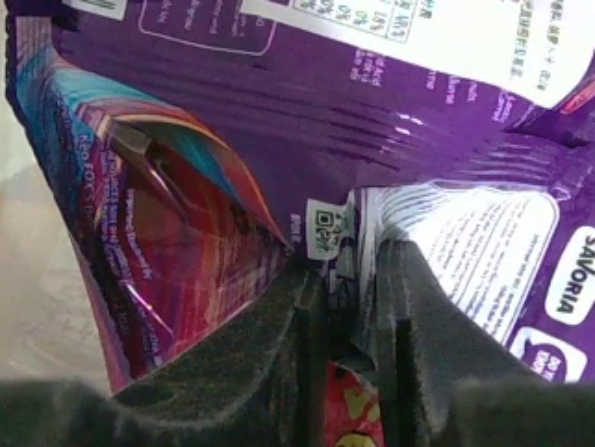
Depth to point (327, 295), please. around 12.6 centimetres
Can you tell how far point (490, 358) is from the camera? around 8.5 centimetres
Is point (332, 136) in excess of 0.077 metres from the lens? yes
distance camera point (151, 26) around 12.6 centimetres
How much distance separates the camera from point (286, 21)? around 12.3 centimetres
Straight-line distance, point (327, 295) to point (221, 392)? around 5.0 centimetres
